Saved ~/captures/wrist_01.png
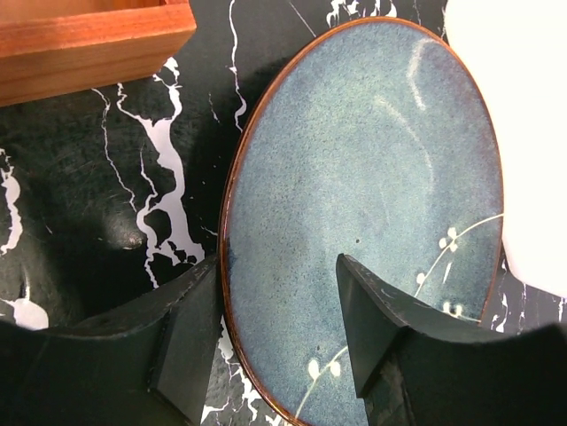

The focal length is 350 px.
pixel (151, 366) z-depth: 0.069 metres
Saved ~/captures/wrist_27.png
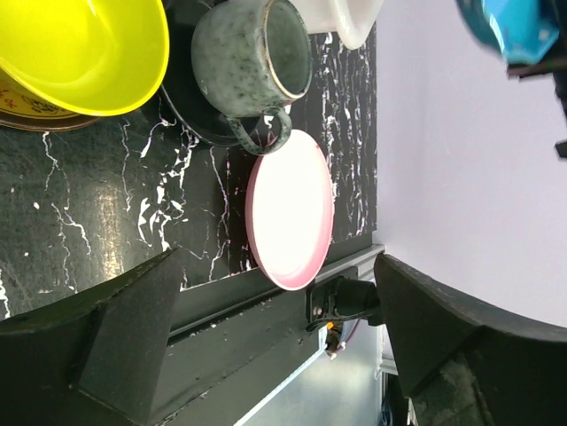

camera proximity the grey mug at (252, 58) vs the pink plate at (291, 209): the grey mug
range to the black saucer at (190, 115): 0.294 metres
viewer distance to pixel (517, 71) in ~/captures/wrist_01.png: 0.202 metres
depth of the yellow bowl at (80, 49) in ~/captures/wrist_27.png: 0.217 metres
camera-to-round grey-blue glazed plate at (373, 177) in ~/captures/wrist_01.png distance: 0.190 metres
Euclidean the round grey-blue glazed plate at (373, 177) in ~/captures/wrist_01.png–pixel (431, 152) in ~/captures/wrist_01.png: 0.051 metres
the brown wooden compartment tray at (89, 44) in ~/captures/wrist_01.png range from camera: 0.078 metres
